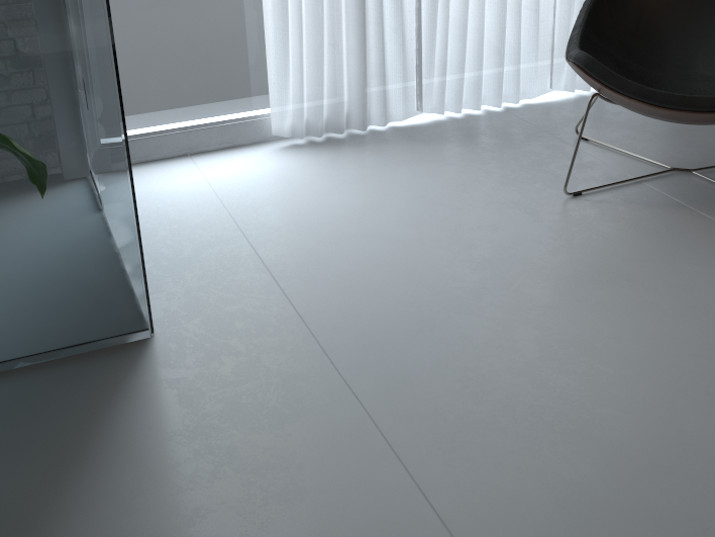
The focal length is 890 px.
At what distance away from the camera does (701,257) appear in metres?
2.47

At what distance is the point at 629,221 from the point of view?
268cm

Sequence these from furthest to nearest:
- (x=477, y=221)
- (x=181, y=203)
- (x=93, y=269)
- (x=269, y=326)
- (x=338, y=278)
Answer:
1. (x=181, y=203)
2. (x=477, y=221)
3. (x=338, y=278)
4. (x=269, y=326)
5. (x=93, y=269)

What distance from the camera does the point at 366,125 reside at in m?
3.42

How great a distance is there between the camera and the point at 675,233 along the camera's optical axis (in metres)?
2.61

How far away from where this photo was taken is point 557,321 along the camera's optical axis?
221 cm

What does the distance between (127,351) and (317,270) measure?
22.9 inches

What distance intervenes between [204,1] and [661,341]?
196cm

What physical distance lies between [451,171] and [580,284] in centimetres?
84

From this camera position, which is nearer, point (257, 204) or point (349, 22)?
point (257, 204)

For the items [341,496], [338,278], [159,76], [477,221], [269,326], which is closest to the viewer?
[341,496]

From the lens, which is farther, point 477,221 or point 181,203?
point 181,203

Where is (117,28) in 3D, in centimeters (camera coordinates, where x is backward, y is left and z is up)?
(-305, 84, 84)

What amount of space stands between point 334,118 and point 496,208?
2.88 ft

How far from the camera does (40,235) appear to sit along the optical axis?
6.47 ft

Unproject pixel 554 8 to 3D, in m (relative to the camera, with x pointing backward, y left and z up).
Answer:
(-3.55, -0.80, 1.05)

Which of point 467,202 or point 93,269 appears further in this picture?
point 467,202

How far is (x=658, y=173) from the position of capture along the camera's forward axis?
297 cm

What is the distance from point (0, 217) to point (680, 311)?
1609 millimetres

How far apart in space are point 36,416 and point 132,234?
447mm

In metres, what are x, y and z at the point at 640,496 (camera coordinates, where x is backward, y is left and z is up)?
(-1.68, -0.51, -0.41)

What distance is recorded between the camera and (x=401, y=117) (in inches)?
138

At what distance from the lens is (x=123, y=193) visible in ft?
6.58
